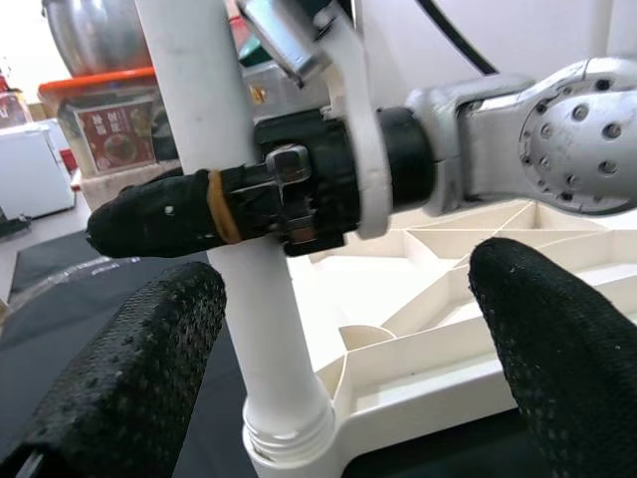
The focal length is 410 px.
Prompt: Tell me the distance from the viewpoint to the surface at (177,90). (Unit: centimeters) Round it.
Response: 16 cm

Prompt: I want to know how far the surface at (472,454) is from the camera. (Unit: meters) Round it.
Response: 0.24 m

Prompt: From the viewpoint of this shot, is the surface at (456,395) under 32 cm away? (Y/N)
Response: Y

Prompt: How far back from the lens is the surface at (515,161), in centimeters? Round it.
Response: 16 cm

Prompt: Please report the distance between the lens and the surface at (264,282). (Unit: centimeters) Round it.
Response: 19 cm

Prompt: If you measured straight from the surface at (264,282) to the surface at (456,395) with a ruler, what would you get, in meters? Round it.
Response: 0.15 m

